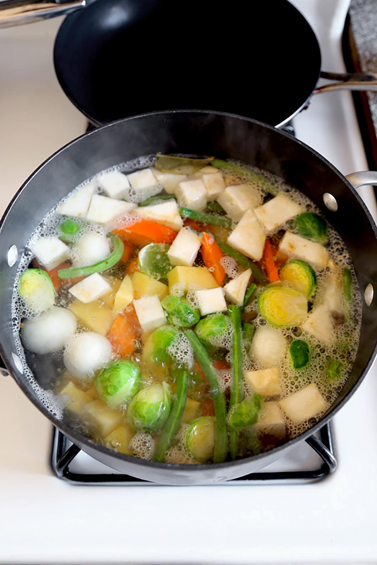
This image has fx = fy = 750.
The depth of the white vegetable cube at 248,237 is 0.55 m.
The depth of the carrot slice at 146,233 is 0.56 m.
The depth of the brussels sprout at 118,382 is 0.49 m.
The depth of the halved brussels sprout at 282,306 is 0.52 m.
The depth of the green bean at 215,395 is 0.50 m.
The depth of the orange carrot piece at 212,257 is 0.55 m.
